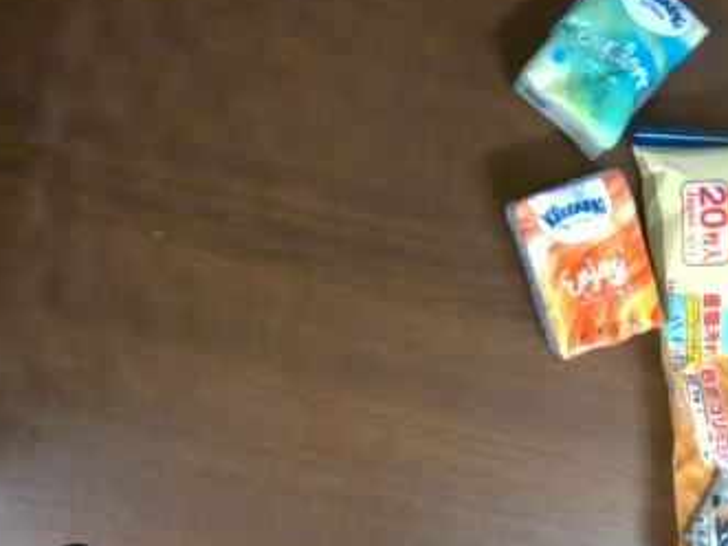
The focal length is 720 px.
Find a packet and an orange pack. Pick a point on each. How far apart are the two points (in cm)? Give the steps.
Packet: at (625, 34), depth ≈ 30.8 cm
Orange pack: at (577, 230), depth ≈ 31.1 cm
Difference across the image ≈ 8.7 cm
Depth difference = 31.1 - 30.8 = 0.3 cm
Distance = sqrt(difference across the image^2 + depth difference^2) = sqrt(8.7^2 + 0.3^2) = 8.7 cm
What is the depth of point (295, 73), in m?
0.324
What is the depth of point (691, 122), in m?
0.347
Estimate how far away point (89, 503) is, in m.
0.328
